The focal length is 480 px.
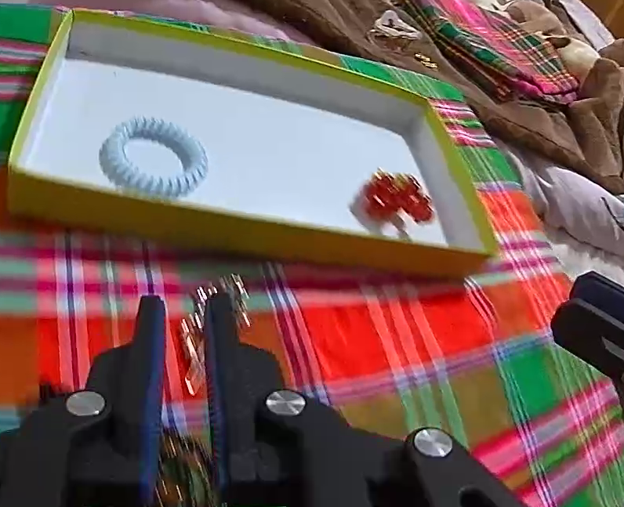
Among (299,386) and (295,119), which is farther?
(295,119)

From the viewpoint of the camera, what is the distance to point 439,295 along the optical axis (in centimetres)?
29.1

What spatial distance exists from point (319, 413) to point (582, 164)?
698 millimetres

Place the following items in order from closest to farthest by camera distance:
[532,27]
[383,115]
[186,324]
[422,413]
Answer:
1. [186,324]
2. [422,413]
3. [383,115]
4. [532,27]

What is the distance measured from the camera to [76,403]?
0.08m

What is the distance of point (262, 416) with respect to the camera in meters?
0.08

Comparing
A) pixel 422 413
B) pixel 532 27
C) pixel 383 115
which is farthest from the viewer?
pixel 532 27

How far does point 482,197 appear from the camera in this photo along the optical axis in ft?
1.25

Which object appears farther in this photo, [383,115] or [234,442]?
[383,115]

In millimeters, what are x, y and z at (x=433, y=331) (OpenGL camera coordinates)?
(71, -45, -271)

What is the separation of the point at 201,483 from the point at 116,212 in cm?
12.1

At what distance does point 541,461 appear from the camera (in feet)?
0.84

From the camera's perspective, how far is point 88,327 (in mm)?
183

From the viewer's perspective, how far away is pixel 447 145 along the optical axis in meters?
0.35

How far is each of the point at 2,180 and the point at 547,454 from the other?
35.0 cm

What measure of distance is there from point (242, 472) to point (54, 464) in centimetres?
2.9

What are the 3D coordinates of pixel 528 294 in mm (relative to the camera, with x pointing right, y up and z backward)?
(163, -34, -334)

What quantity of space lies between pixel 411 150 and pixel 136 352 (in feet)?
1.03

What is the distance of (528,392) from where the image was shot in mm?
282

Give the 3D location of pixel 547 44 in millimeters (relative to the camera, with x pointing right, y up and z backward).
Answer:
(549, 419, -905)

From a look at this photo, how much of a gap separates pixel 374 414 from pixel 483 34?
798mm

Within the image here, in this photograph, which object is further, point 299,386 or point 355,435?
point 299,386

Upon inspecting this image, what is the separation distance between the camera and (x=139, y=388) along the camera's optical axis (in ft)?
0.27
